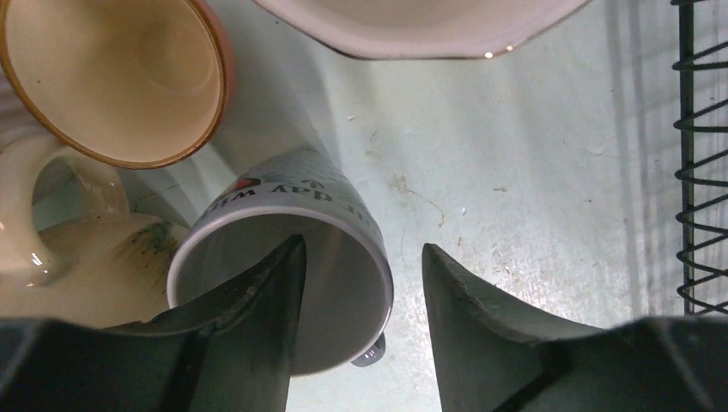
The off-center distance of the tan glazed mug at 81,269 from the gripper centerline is 10cm left.
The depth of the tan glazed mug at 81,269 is 13cm.
